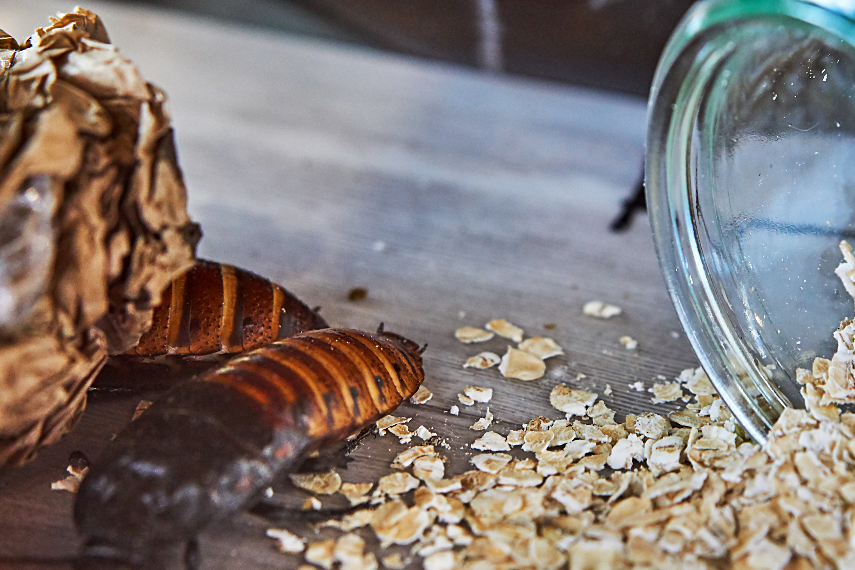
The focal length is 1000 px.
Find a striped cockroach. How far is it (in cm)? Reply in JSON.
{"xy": [209, 325], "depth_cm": 17.7}
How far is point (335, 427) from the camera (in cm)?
16.2
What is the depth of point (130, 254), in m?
0.14
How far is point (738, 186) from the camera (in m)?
0.17
